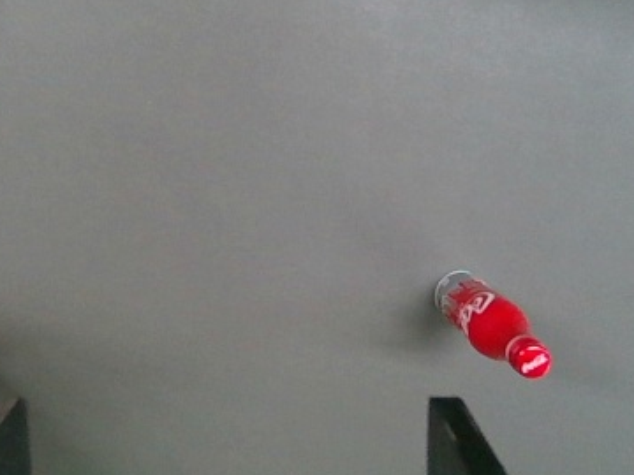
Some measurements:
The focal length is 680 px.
Input: Give the 3D distance separating pixel (147, 169) and pixel (103, 354). Give it in cm.
Output: 19.1
Input: Kindly provide the distance between pixel (187, 312) and pixel (582, 412). Give it in cm.
Output: 42.1
Input: What distance is there between pixel (106, 189) and pixel (617, 231)? Give it in cm.
Output: 51.3
Input: Estimate the camera's range to pixel (582, 412). Give it in cm.
Output: 74.2
Input: At what distance from the camera does pixel (147, 169) appear? Give it in cm.
Output: 64.7
